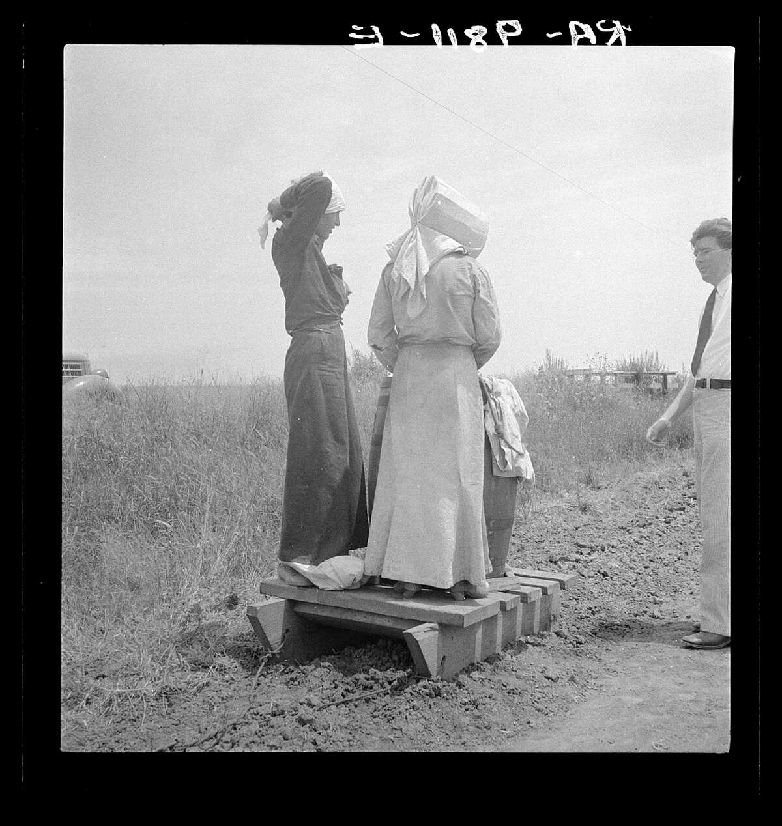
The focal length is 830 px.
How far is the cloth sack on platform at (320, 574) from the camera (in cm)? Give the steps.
Edge pixels: (287, 566), (361, 558)
Real span ~ 33.8 cm
Span in pixels = sqrt((361 - 287)**2 + (566 - 558)**2) = 74 px
Distance = focal length * real span / span in pixels = 830 * 33.8 / 74 = 379.1 cm
